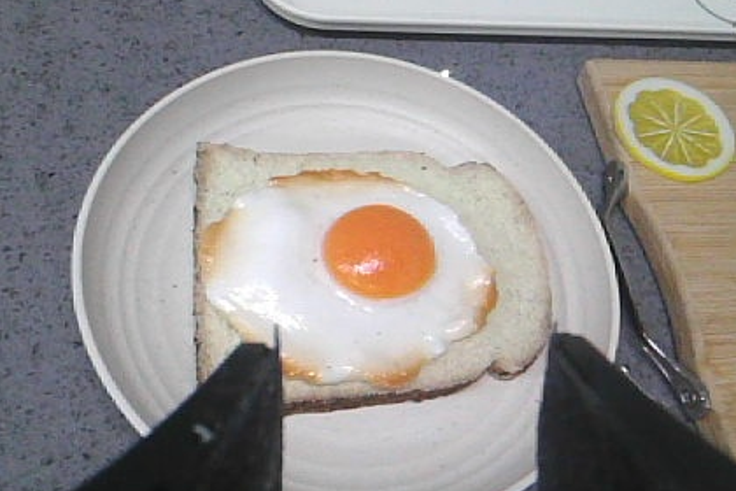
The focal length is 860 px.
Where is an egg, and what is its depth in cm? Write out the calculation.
Position in the image: (349, 265)
Opposite edges: (266, 184), (427, 362)
Size in pixels = sqrt((427 - 266)^2 + (362 - 184)^2) = 240 px
Real size ≈ 8.9 cm
Distance = focal length * real size / size in pixels = 860 * 8.9 / 240 = 31.9 cm
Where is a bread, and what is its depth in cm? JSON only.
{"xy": [505, 346], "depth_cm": 31.7}
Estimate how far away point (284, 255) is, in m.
0.307
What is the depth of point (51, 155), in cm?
34.1
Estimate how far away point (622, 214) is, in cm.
38.6
